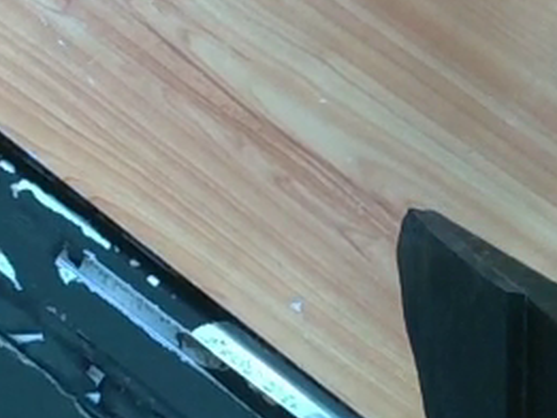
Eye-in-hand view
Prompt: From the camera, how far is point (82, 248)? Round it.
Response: 14 inches.

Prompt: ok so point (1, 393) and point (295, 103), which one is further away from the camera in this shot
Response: Point (1, 393).

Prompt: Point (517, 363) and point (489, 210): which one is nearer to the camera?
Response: Point (517, 363).

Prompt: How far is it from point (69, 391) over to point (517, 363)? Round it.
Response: 11 inches.

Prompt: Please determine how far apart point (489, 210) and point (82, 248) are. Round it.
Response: 6 inches.

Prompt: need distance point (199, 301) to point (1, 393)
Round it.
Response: 4 inches.

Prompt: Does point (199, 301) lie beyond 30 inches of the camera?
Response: No.

